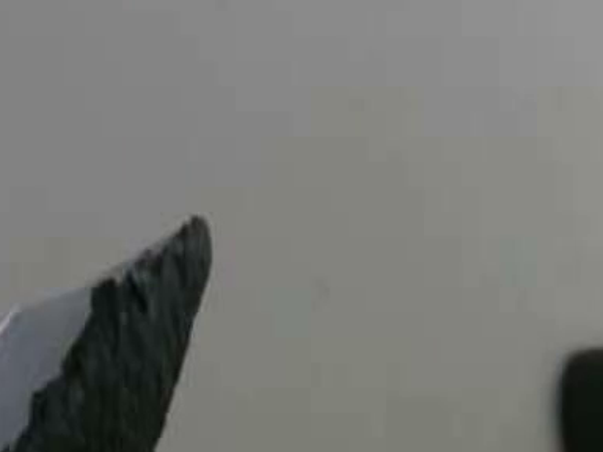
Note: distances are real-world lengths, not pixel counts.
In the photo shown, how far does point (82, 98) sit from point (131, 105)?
0.283ft

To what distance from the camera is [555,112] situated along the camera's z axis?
2.023 metres

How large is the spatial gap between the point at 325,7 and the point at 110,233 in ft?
2.057

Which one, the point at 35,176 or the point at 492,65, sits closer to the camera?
the point at 35,176

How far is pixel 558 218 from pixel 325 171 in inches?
26.23

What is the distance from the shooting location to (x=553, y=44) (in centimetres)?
206.7

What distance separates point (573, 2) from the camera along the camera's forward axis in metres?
2.135

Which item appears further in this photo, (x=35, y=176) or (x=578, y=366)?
(x=578, y=366)

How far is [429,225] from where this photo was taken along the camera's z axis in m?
1.803

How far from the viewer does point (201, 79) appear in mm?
1657

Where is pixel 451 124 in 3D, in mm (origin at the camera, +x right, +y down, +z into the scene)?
(377, -192, 1883)

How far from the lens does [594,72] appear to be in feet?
6.920

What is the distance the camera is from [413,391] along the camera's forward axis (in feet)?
5.583

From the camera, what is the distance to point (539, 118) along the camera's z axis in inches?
78.53

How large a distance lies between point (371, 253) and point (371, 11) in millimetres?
450

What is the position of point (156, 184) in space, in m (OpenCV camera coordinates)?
(-0.268, -0.061, 1.578)

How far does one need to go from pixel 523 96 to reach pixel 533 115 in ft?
0.152

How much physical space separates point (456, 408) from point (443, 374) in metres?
0.067

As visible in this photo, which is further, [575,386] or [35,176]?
[575,386]

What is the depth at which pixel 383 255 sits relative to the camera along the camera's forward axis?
1.740m

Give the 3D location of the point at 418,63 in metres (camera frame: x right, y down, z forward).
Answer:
(0.293, -0.302, 1.876)
